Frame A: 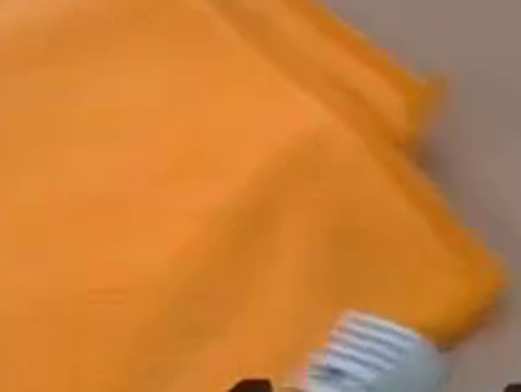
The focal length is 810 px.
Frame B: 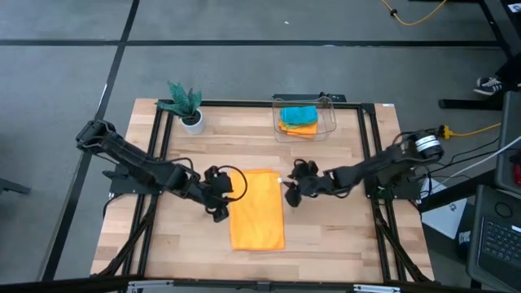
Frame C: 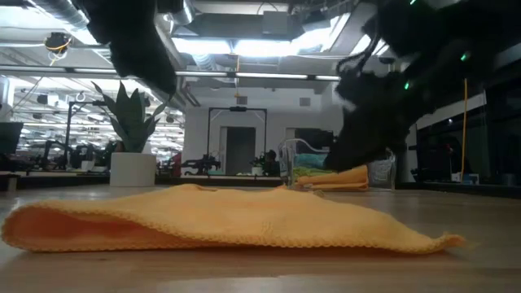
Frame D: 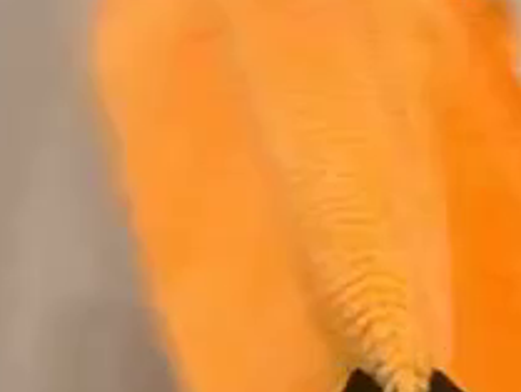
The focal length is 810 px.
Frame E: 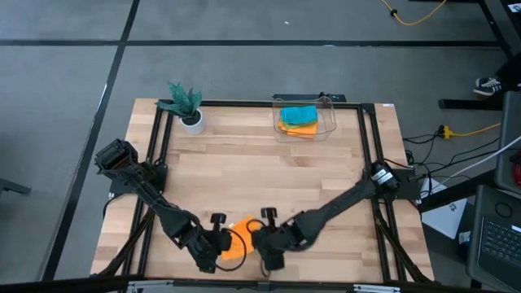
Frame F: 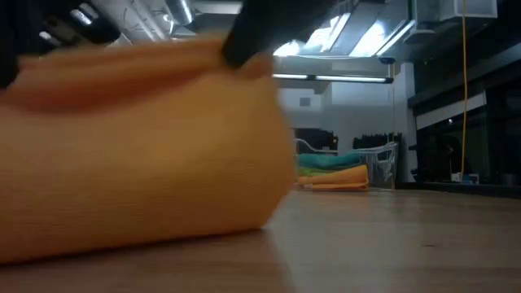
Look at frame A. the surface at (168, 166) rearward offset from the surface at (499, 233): 1.3 inches.
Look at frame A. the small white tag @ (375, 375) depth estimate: 6.3 inches.
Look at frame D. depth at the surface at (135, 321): 8.4 inches.
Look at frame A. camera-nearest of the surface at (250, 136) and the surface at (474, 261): The surface at (474, 261).
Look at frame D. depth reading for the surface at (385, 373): 3.8 inches.
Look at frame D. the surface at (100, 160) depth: 9.0 inches.
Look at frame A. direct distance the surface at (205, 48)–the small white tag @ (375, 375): 4.1 inches.
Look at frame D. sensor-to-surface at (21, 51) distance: 9.4 inches.
